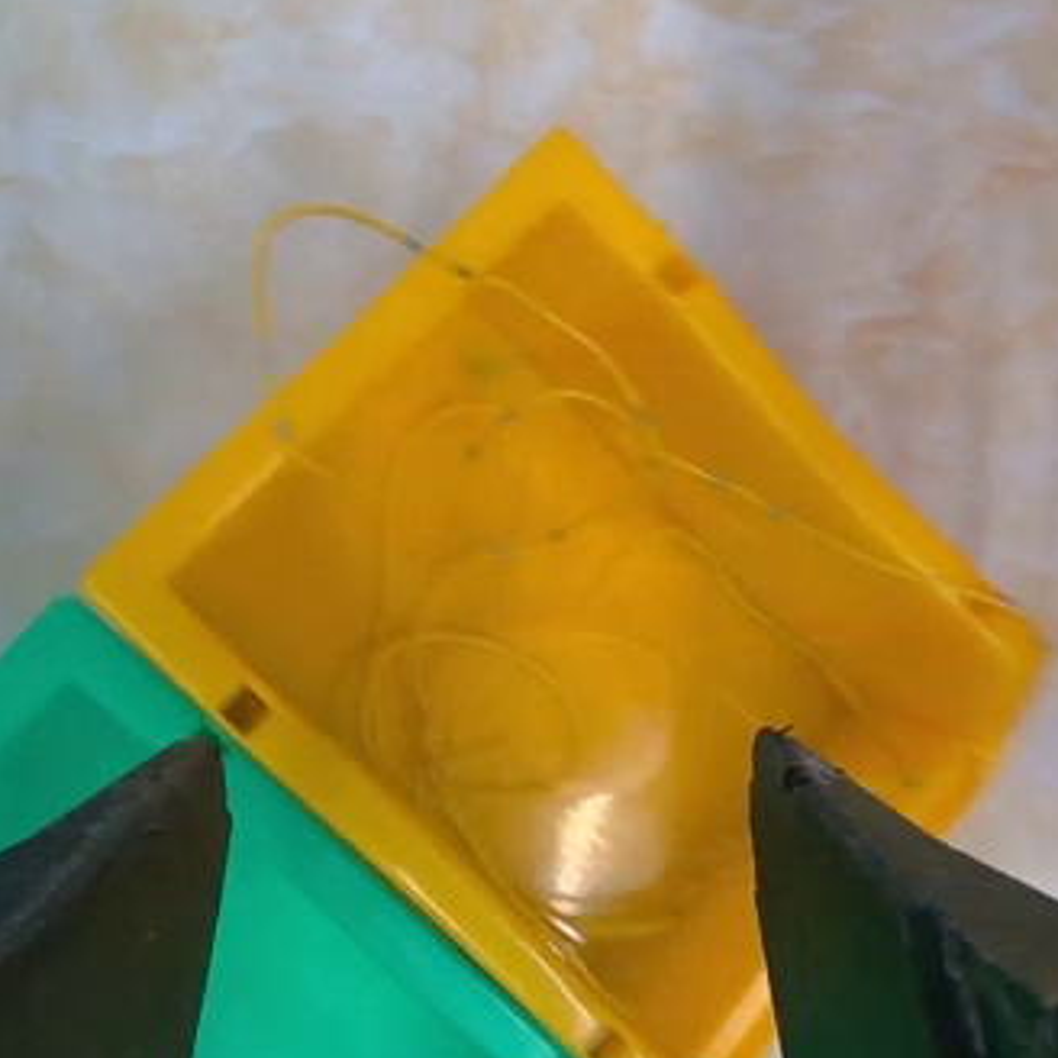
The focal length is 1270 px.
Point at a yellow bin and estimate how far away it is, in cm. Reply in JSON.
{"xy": [498, 588], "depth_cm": 30.1}
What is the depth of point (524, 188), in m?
0.227
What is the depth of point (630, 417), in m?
0.285
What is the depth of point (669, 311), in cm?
23.7
